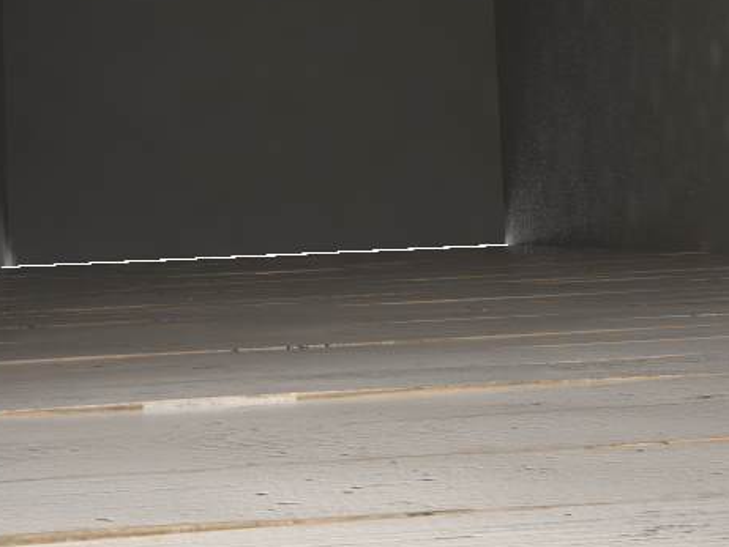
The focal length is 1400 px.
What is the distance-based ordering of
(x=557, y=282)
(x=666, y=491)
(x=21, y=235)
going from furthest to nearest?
(x=21, y=235) → (x=557, y=282) → (x=666, y=491)

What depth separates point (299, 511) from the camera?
2.23 ft

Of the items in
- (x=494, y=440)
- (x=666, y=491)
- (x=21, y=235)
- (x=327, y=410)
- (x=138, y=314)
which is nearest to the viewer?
(x=666, y=491)

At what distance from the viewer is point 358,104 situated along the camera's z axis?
7.49m

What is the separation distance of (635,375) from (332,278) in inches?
99.3

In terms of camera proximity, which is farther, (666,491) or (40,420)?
(40,420)

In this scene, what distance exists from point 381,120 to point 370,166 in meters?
0.26

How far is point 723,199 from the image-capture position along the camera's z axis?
445 cm

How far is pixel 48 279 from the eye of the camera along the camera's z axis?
14.8ft

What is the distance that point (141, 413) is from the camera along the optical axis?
1.09m

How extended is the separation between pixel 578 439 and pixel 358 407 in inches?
9.4

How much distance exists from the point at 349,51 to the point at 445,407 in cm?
656

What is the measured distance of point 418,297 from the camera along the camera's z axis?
256 centimetres

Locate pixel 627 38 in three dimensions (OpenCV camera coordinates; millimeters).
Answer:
(1008, -900, 5299)

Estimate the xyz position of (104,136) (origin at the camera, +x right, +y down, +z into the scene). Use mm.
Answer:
(-1371, -724, 7330)

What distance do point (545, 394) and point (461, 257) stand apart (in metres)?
4.14

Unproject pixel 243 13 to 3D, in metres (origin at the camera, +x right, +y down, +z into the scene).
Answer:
(-0.65, -1.40, 7.40)

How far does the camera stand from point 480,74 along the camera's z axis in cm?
757

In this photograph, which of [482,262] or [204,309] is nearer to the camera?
[204,309]

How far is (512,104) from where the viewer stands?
285 inches

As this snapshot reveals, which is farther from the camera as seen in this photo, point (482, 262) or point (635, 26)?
point (635, 26)

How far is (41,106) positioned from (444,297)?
518 centimetres

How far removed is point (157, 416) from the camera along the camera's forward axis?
107cm
